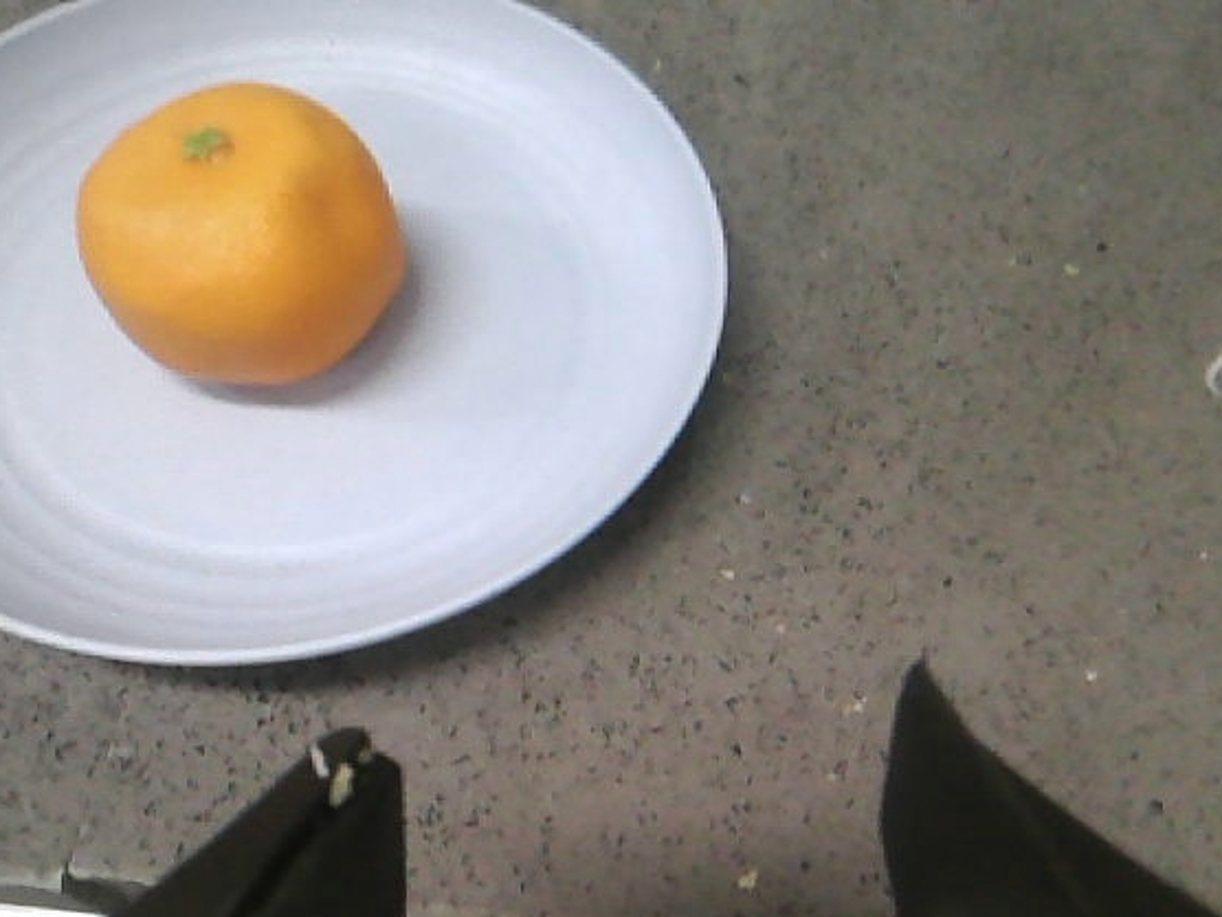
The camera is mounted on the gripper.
Do you know how wide the orange is, in cm? Just the number. -> 7.1
The plate is how far from the camera, in cm? Just the number. -> 26.6
